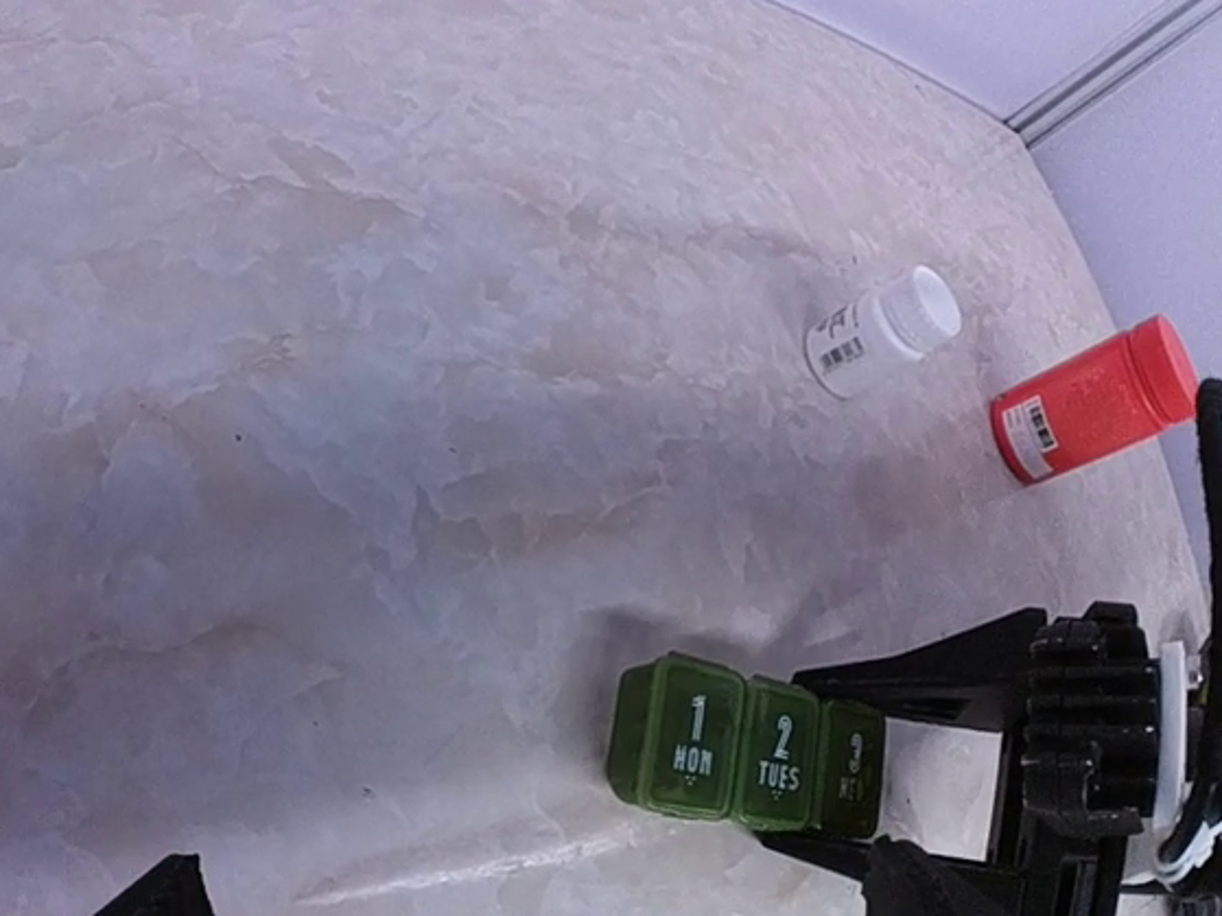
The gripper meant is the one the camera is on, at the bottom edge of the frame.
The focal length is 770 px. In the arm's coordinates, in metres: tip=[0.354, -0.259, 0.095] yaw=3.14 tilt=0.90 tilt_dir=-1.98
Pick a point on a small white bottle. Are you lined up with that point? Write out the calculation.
Small white bottle: at (908, 315)
Where the gripper would land, going straight down: (374, 853)
Gap right in the image ≈ 0.168 m
Gap up in the image ≈ 0.164 m
Image right, in the arm's axes = (cos(yaw), sin(yaw)) = (cos(3.14), sin(3.14)) = (-1.000, 0.002)
Image up, in the arm's axes = (-sin(yaw), cos(yaw)) = (-0.002, -1.000)
Move = gap right × image right + gap up × image up = 0.168 × (-1.000, 0.002) + 0.164 × (-0.002, -1.000) = (-0.168, -0.164) m
Goal = tip + move = (0.354, -0.259) + (-0.168, -0.164) = (0.186, -0.423) m
Length of the move = √((-0.168)² + (-0.164)²) = 0.235 m
Lined up (within 0.02 m)? 0.235 ≥ 0.02, so no
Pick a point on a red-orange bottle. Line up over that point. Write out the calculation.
Red-orange bottle: at (1126, 388)
Where the gripper would land, going straight down: (374, 853)
Gap right in the image ≈ 0.306 m
Gap up in the image ≈ 0.159 m
Image right, in the arm's axes = (cos(yaw), sin(yaw)) = (cos(3.14), sin(3.14)) = (-1.000, 0.002)
Image up, in the arm's axes = (-sin(yaw), cos(yaw)) = (-0.002, -1.000)
Move = gap right × image right + gap up × image up = 0.306 × (-1.000, 0.002) + 0.159 × (-0.002, -1.000) = (-0.306, -0.158) m
Goal = tip + move = (0.354, -0.259) + (-0.306, -0.158) = (0.048, -0.417) m
Length of the move = √((-0.306)² + (-0.158)²) = 0.344 m
Lined up to begin with (within 0.02 m)? 0.344 ≥ 0.02, so no
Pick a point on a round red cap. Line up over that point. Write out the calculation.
Round red cap: at (1155, 344)
Where the gripper would land, going straight down: (374, 853)
Gap right in the image ≈ 0.306 m
Gap up in the image ≈ 0.172 m
Image right, in the arm's axes = (cos(yaw), sin(yaw)) = (cos(3.14), sin(3.14)) = (-1.000, 0.002)
Image up, in the arm's axes = (-sin(yaw), cos(yaw)) = (-0.002, -1.000)
Move = gap right × image right + gap up × image up = 0.306 × (-1.000, 0.002) + 0.172 × (-0.002, -1.000) = (-0.306, -0.171) m
Goal = tip + move = (0.354, -0.259) + (-0.306, -0.171) = (0.048, -0.430) m
Length of the move = √((-0.306)² + (-0.171)²) = 0.351 m
Lined up to begin with (within 0.02 m)? 0.351 ≥ 0.02, so no
